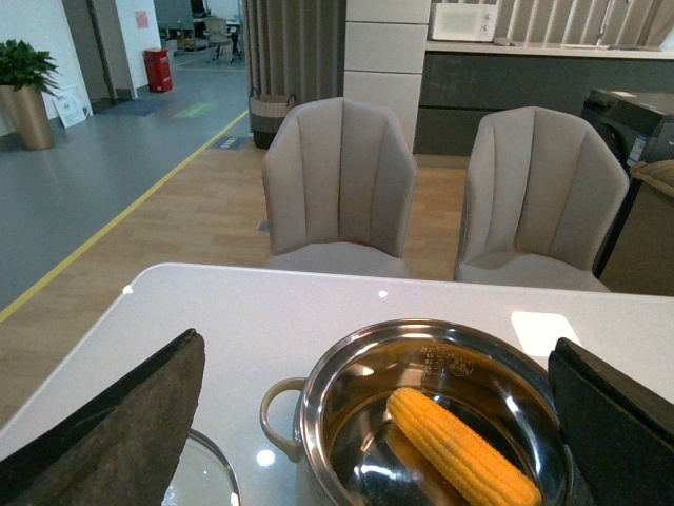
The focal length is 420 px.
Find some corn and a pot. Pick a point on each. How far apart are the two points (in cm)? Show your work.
Corn: pixel (464, 458), depth ≈ 37.6 cm
Pot: pixel (316, 423), depth ≈ 35.5 cm
Difference in the image plane ≈ 13.9 cm
Depth difference = 37.6 - 35.5 = 2.1 cm
Total distance = √(difference in the image plane² + depth difference²) = √(13.9² + 2.1²) = 14.1 cm
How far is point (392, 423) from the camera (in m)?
0.446
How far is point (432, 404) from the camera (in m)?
0.428
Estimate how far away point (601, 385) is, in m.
0.082
